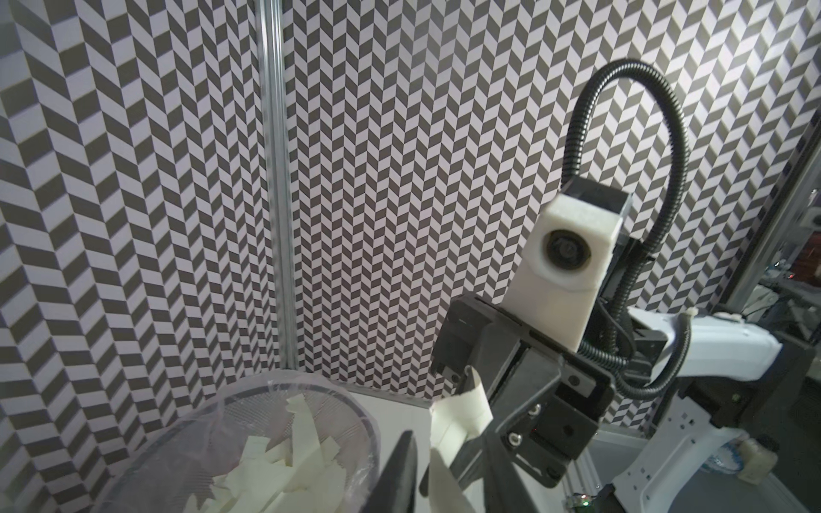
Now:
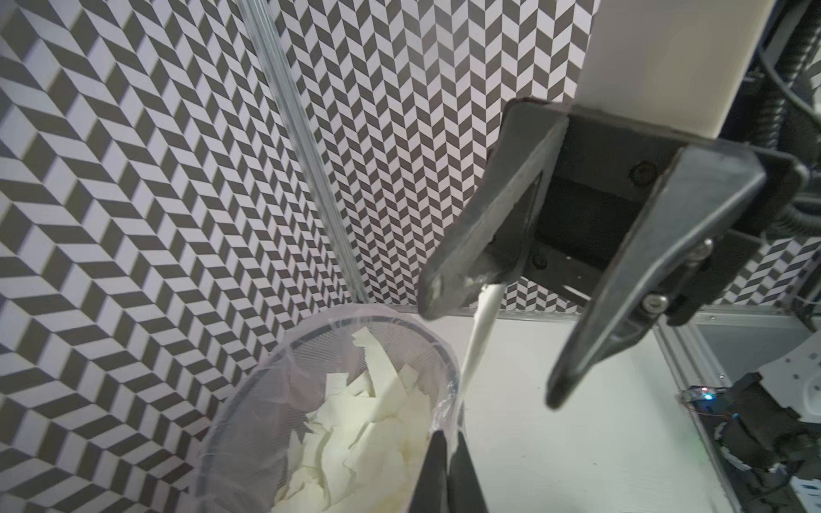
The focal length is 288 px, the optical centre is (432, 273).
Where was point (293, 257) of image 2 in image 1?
[236, 313]
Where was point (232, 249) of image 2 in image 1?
[182, 296]
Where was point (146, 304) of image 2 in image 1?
[76, 334]
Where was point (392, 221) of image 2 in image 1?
[343, 298]
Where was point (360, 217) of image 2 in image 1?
[314, 288]
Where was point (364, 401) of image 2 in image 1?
[280, 469]
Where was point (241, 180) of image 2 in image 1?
[215, 235]
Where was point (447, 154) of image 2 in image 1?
[402, 255]
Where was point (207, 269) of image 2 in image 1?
[150, 311]
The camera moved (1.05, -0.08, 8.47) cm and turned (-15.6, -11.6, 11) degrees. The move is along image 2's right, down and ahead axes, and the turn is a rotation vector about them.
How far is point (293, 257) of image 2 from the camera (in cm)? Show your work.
In image 1: (236, 313)
Lens distortion: small
Corrected for the turn = (236, 313) rotated by (15.6, 11.6, -11) degrees = (316, 262)
Disparity in x = 316 − 293 = 23 px
Pixels from centre = 316 − 432 = -116 px
Depth = (focal length × move right − pixels from centre × move ahead) / disparity = (288 × 1.05 − (-116) × 8.47) / 23 = (302.4 − (-982.52)) / 23 = 1284.92 / 23 = 55.9 cm
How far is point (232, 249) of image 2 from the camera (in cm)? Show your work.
In image 1: (182, 296)
Lens distortion: small
Corrected for the turn = (182, 296) rotated by (15.6, 11.6, -11) degrees = (271, 255)
Disparity in x = 271 − 232 = 39 px
Pixels from centre = 271 − 432 = -161 px
Depth = (focal length × move right − pixels from centre × move ahead) / disparity = (288 × 1.05 − (-161) × 8.47) / 39 = (302.4 − (-1363.67)) / 39 = 1666.07 / 39 = 42.7 cm
